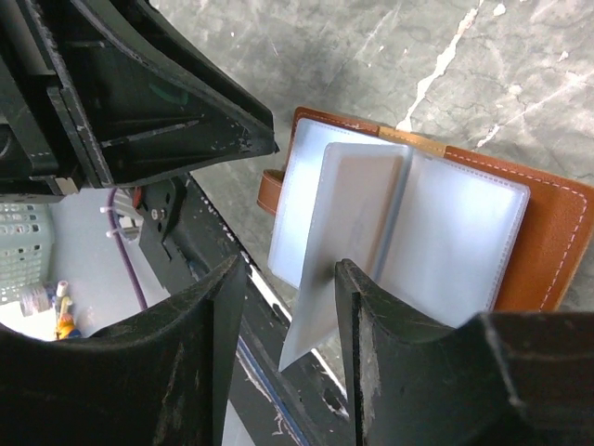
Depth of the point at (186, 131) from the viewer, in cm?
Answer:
Approx. 17.2 cm
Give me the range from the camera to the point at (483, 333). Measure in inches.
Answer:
Approx. 1.5 in
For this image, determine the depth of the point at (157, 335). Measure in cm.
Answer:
Approx. 7.4 cm
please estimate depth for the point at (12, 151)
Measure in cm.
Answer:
Approx. 15.3 cm
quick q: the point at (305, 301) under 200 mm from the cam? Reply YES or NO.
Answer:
YES
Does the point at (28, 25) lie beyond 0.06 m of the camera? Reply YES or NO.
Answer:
YES
